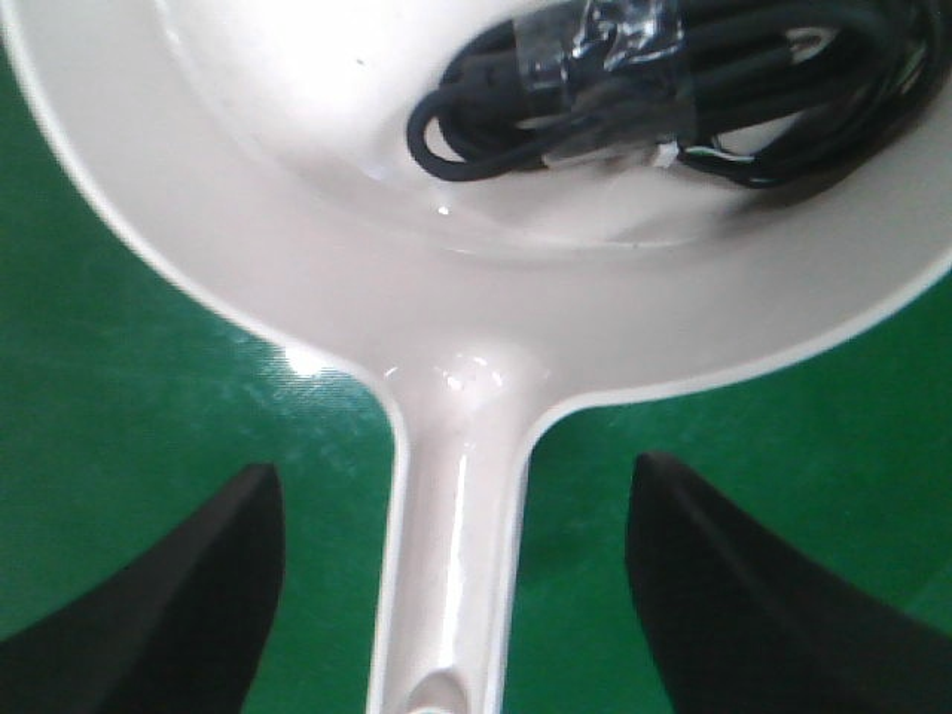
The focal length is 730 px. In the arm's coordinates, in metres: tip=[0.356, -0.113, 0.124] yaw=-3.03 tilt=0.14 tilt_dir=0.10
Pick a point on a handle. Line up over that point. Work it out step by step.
Handle: pixel (467, 408)
Spot straight below the gripper: (482, 383)
Offset right in the image ≈ -0.003 m
Offset up in the image ≈ -0.006 m
Image right, in the arm's axes = (cos(yaw), sin(yaw)) = (cos(-3.03), sin(-3.03)) = (-0.994, -0.111)
Image up, in the arm's axes = (-sin(yaw), cos(yaw)) = (0.111, -0.994)
Move = offset right × image right + offset up × image up = -0.003 × (-0.994, -0.111) + (-0.006) × (0.111, -0.994) = (0.002, 0.006) m
Goal = tip + move = (0.356, -0.113) + (0.002, 0.006) = (0.358, -0.107) m
Distance to move = √(0.002² + 0.006²) = 0.006 m
Lined up already (within 0.02 m)? 0.006 < 0.02, so yes
